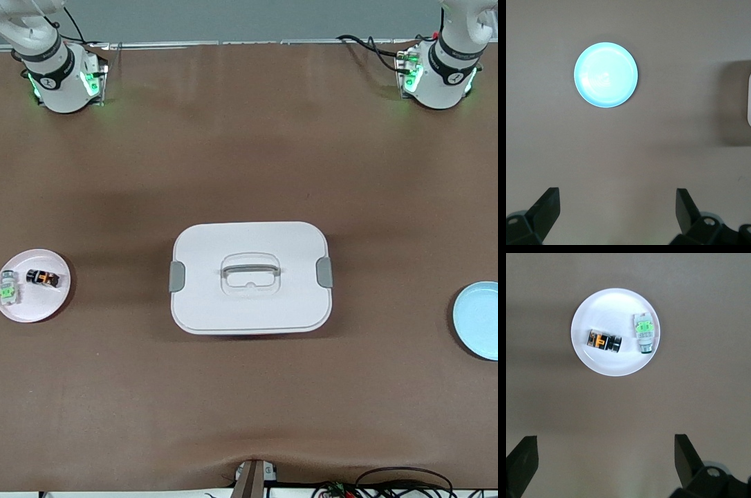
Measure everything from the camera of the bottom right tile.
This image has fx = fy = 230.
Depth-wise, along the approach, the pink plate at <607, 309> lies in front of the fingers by 329mm.
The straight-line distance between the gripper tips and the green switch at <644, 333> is 327mm.
